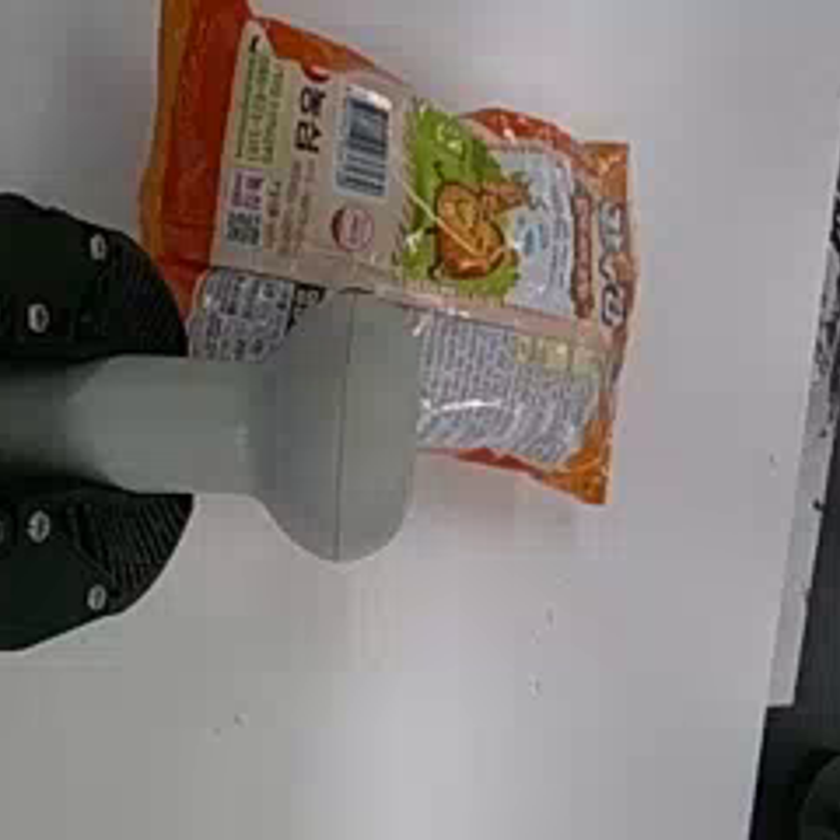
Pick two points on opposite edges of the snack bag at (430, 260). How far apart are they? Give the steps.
True size ≈ 20.5 cm
Edges: (156, 156), (624, 334)
Size in the image = √((624 − 156)² + (334 − 156)²) = 501 px
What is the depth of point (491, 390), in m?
0.294
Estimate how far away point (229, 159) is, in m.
0.244
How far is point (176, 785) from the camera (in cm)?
29.9
